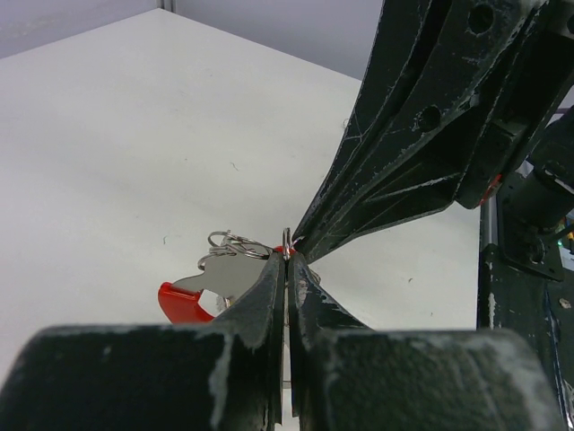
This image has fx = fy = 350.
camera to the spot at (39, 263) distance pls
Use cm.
29.5 cm.

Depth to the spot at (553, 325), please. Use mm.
347 mm.

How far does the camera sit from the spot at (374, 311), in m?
0.326 m.

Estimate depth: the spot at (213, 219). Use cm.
36.5 cm.

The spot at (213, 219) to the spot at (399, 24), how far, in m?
0.282 m.

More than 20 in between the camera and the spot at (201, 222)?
No.

